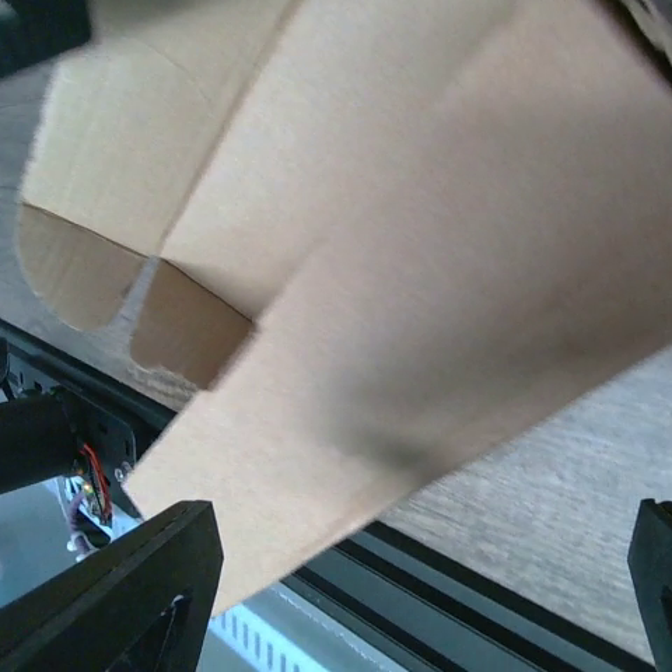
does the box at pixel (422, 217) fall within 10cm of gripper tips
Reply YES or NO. YES
